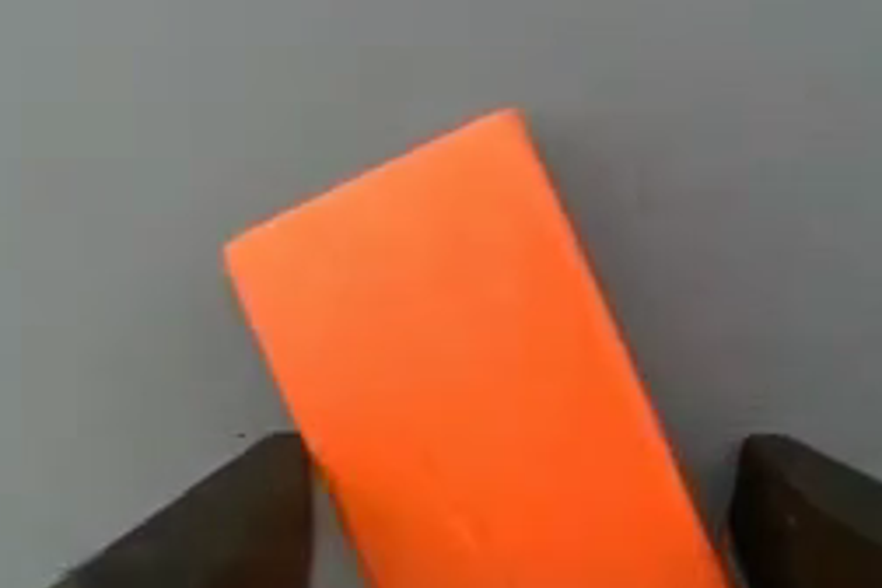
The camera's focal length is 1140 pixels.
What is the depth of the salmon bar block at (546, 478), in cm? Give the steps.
Real size ≈ 2.7 cm
Edge pixels: (363, 560), (660, 427)
Size in pixels = √((660 - 363)² + (560 - 427)²) = 325 px
Distance = focal length × real size / size in pixels = 1140 × 2.7 / 325 = 9.5 cm
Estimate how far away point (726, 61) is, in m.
0.104
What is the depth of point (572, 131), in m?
0.106
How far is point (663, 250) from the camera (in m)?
0.105
